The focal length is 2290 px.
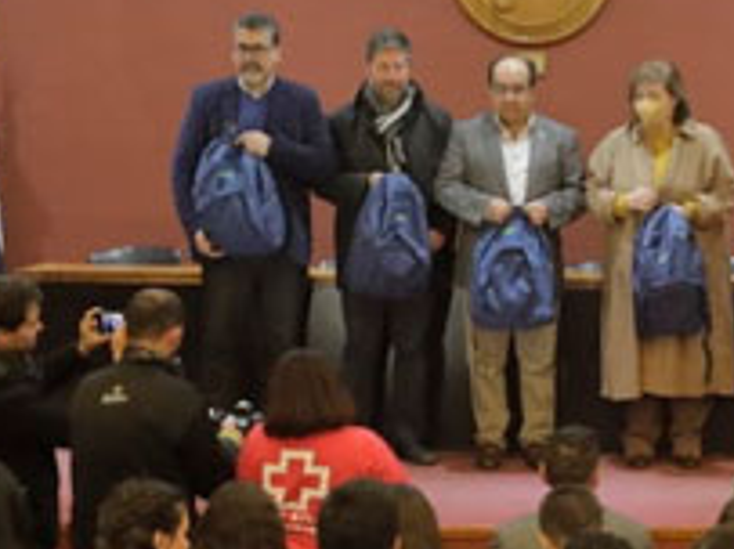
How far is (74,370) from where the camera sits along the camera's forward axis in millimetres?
5911

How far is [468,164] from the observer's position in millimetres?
7703

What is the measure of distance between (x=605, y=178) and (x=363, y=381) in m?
1.06

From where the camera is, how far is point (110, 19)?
945 centimetres

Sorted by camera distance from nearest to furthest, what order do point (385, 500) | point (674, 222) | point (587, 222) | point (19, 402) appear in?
1. point (385, 500)
2. point (19, 402)
3. point (674, 222)
4. point (587, 222)

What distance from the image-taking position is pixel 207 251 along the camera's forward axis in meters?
7.70

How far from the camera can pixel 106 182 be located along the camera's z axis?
31.2 feet

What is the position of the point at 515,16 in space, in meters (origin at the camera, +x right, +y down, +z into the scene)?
(0.60, -1.05, 9.31)

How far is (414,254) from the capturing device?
7550mm

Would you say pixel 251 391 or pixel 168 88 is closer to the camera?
pixel 251 391

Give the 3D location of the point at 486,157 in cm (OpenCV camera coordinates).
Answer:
(40, -39, 768)

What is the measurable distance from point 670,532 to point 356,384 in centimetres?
148

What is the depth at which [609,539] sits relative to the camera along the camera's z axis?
14.1 ft

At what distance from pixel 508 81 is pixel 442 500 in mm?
1438

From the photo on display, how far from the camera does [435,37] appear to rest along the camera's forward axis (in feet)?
30.7

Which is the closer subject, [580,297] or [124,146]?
[580,297]

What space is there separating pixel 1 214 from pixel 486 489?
3033mm

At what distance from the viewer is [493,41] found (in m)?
9.37

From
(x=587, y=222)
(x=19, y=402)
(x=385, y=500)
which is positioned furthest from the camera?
(x=587, y=222)

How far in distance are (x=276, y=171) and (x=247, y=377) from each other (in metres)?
0.71

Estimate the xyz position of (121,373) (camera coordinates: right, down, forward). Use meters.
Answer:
(-0.59, 0.24, 5.64)

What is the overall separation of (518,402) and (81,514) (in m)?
2.53
